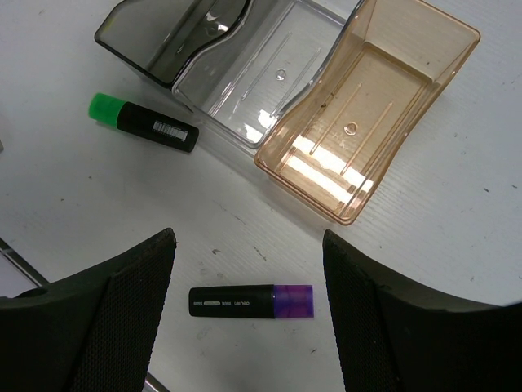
Counting only the direction the gripper points, the purple highlighter at (267, 301) is ahead of the jaw tips by 1.8 cm.
Relative to the jaws, the side-to-side position of the purple highlighter at (267, 301) is 1.1 cm to the right.
The along-axis distance from the fingertips to the green highlighter at (133, 118) works out to 15.8 cm.
Centering the tool tip on the green highlighter at (133, 118) calls for a sideways translation of 11.1 cm to the left.
